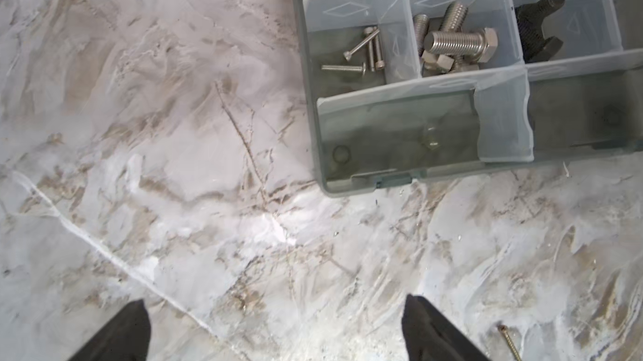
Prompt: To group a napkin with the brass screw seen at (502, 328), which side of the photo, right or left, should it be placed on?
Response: right

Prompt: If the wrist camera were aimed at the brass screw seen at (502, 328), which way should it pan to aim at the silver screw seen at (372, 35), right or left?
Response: left

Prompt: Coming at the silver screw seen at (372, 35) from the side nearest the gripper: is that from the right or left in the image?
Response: left

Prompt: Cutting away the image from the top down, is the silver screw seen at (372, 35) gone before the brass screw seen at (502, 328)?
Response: yes

